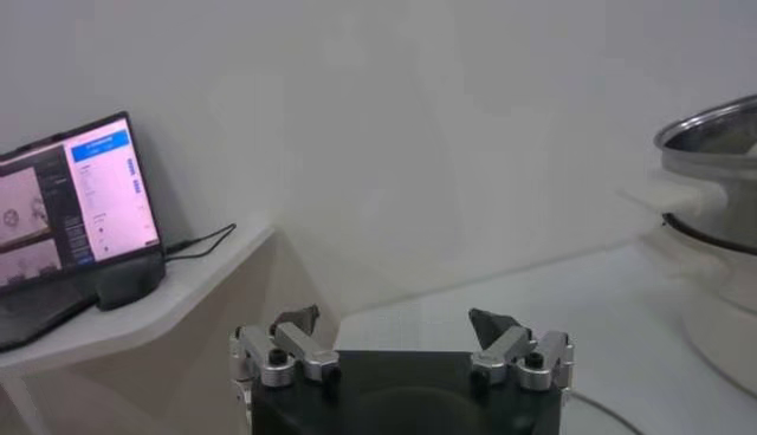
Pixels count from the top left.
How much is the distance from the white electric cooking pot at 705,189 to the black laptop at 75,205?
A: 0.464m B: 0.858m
B
